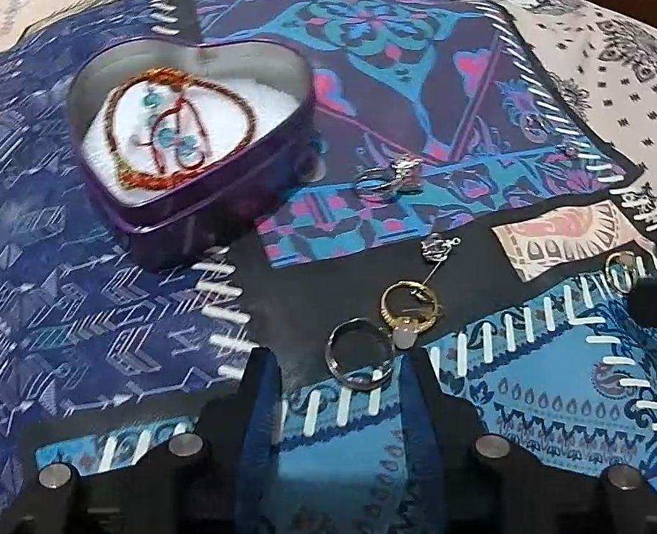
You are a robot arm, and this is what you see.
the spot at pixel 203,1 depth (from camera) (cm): 21.6
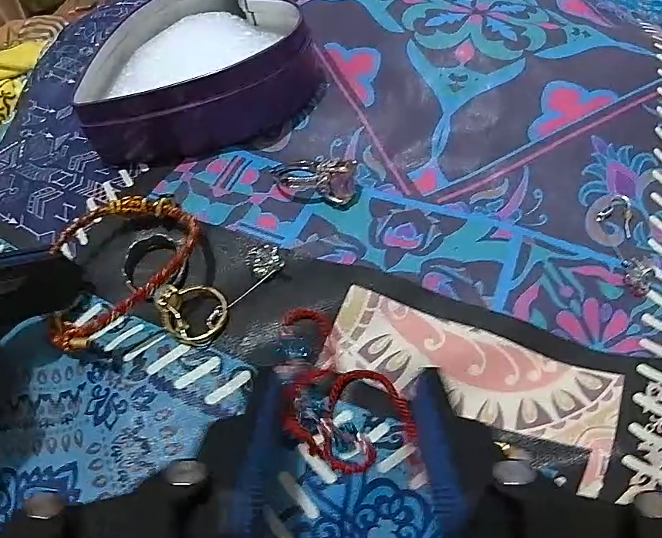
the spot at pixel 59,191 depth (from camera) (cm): 17.8
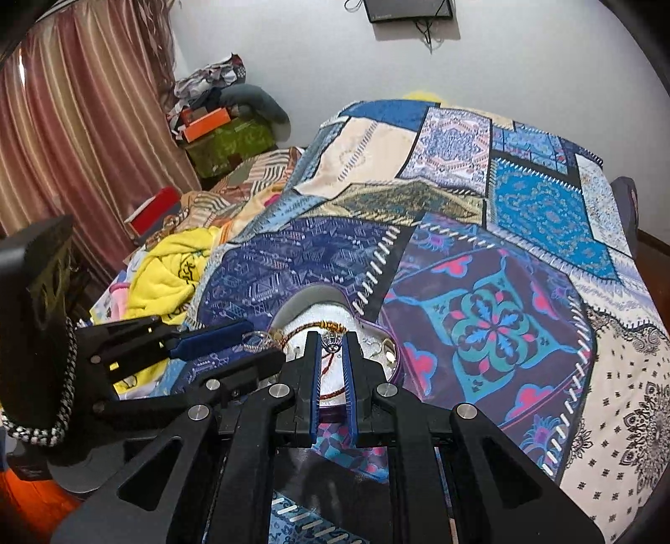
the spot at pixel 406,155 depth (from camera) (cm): 48.1
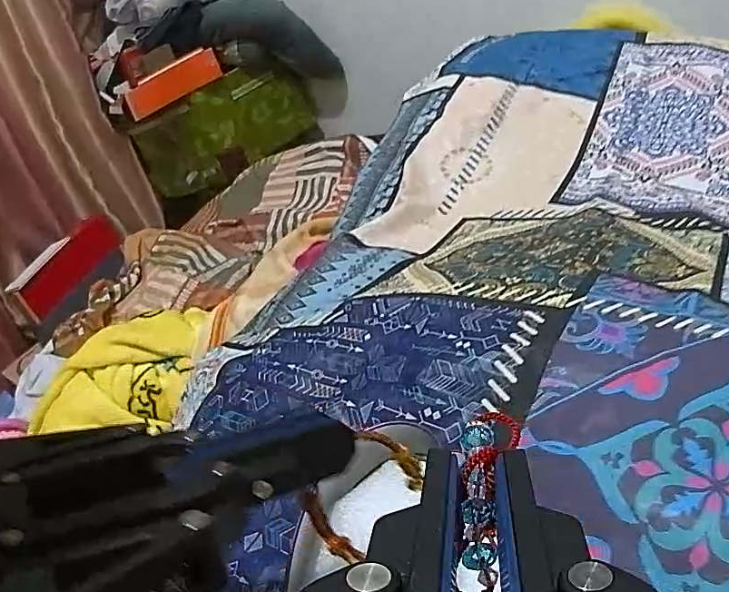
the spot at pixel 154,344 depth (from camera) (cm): 54.9
